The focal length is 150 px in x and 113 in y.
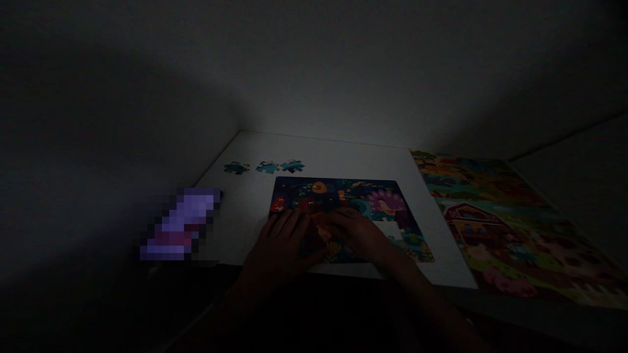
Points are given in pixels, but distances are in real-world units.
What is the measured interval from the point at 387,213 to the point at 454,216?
159mm

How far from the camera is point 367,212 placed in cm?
33.5

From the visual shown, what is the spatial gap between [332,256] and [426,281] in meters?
0.143

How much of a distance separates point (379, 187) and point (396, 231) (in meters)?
0.134

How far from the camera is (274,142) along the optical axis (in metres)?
0.468

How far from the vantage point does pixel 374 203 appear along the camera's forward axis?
350 millimetres

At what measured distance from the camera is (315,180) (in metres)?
0.383

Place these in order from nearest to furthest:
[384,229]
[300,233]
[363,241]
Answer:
[363,241] → [300,233] → [384,229]

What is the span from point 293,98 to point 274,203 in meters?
0.431

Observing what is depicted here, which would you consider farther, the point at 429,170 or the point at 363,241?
the point at 429,170

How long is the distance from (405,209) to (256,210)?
32.8 cm

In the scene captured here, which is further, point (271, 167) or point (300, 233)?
point (271, 167)

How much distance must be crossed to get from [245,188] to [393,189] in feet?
1.181

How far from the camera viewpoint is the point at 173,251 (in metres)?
0.274

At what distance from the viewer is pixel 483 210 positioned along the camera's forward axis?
1.215 feet

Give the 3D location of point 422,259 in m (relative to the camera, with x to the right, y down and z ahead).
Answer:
(0.202, 0.199, 0.278)

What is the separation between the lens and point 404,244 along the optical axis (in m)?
0.294

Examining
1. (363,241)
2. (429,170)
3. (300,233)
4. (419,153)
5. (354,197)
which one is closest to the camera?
(363,241)

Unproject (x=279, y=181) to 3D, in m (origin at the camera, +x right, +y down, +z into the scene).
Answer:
(-0.078, 0.015, 0.372)

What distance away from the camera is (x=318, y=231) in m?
0.292

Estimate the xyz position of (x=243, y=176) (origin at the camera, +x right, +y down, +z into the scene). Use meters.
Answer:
(-0.166, -0.001, 0.374)

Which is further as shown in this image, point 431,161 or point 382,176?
point 431,161

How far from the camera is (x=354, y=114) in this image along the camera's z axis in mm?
500
